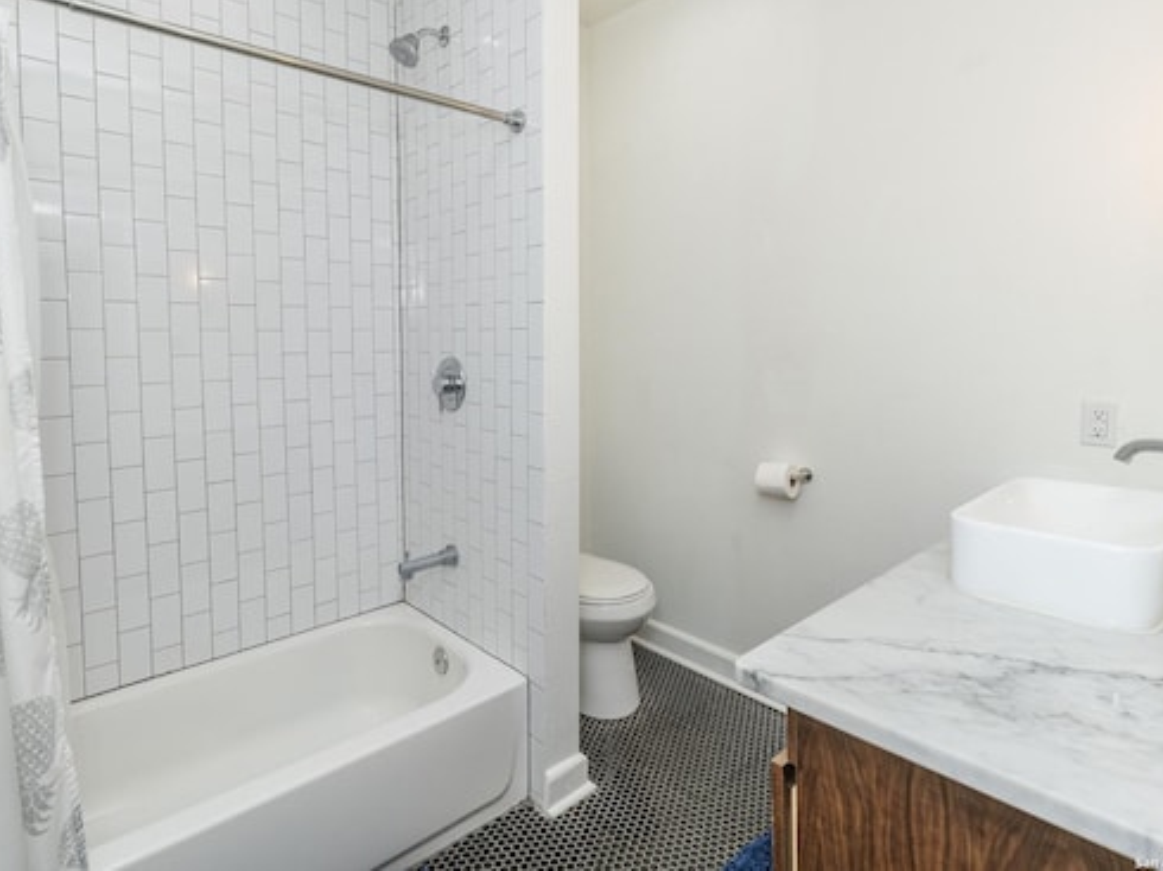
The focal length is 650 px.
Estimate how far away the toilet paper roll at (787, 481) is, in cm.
209.6
